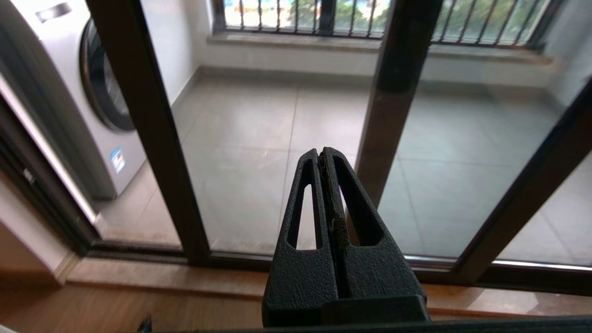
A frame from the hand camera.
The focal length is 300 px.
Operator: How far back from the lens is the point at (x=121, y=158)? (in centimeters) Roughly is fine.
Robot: 130
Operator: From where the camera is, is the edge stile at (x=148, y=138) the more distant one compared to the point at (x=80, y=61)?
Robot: nope
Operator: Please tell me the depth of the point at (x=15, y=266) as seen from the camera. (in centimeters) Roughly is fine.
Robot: 98
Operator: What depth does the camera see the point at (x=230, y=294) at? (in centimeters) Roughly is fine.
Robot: 103
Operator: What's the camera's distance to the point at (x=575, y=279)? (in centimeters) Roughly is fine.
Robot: 107
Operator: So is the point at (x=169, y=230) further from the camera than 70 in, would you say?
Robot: nope
